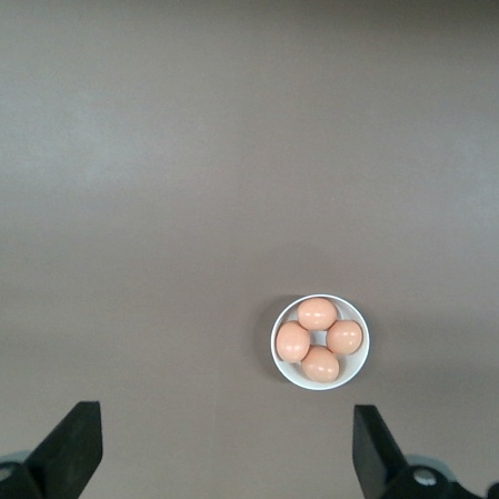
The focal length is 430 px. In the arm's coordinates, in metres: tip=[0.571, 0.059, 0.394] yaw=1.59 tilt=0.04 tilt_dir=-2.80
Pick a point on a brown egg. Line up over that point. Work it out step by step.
Brown egg: pixel (319, 366)
Going straight down, the gripper lands at: (252, 280)
Offset right in the image ≈ 0.078 m
Offset up in the image ≈ -0.095 m
Image right, in the arm's axes = (cos(yaw), sin(yaw)) = (cos(1.59), sin(1.59)) = (-0.019, 1.000)
Image up, in the arm's axes = (-sin(yaw), cos(yaw)) = (-1.000, -0.019)
Move = offset right · image right + offset up · image up = 0.078 · (-0.019, 1.000) + (-0.095) · (-1.000, -0.019) = (0.094, 0.080) m
Goal = tip + move = (0.571, 0.059) + (0.094, 0.080) = (0.665, 0.139) m
Distance to move = √(0.094² + 0.080²) = 0.123 m
Lined up already (within 0.02 m)? 0.123 ≥ 0.02, so no
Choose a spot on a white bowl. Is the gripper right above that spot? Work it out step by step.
White bowl: pixel (349, 363)
Going straight down, the gripper lands at: (252, 280)
Offset right in the image ≈ 0.119 m
Offset up in the image ≈ -0.101 m
Image right, in the arm's axes = (cos(yaw), sin(yaw)) = (cos(1.59), sin(1.59)) = (-0.019, 1.000)
Image up, in the arm's axes = (-sin(yaw), cos(yaw)) = (-1.000, -0.019)
Move = offset right · image right + offset up · image up = 0.119 · (-0.019, 1.000) + (-0.101) · (-1.000, -0.019) = (0.099, 0.121) m
Goal = tip + move = (0.571, 0.059) + (0.099, 0.121) = (0.670, 0.180) m
Distance to move = √(0.099² + 0.121²) = 0.156 m
Lined up (within 0.02 m)? 0.156 ≥ 0.02, so no
